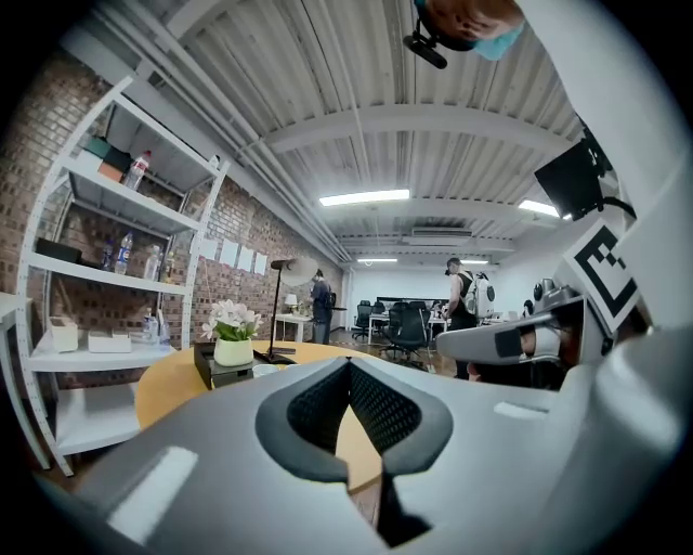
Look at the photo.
Find which of the point at (275, 250) and the point at (482, 222) lies farther from the camera. The point at (482, 222) is farther.
Is the point at (415, 202) in excess of 100 cm from the lens? Return a boolean. true
dist the point at (415, 202) to the point at (275, 250)? No need to be exact. I get 251 cm.
Depth to the point at (407, 349), please. No need to be exact. I'd estimate 226 cm.
